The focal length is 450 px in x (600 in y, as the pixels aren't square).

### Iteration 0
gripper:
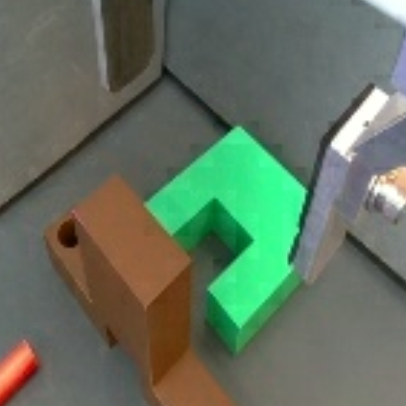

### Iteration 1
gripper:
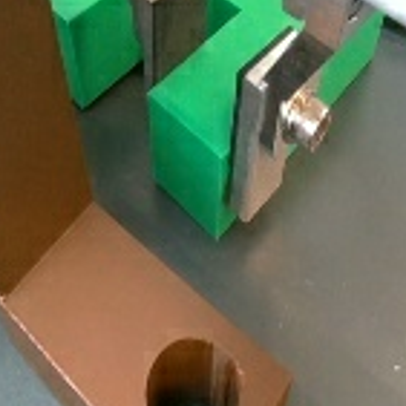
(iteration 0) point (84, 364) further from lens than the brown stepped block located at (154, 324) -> Yes.
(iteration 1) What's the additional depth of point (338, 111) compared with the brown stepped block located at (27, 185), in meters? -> 0.085
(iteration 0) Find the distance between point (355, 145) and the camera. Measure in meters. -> 0.112
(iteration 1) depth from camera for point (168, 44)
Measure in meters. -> 0.156
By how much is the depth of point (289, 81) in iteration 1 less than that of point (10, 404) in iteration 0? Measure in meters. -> 0.158
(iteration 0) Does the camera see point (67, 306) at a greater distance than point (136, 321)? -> Yes.
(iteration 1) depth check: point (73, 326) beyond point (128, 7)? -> No.
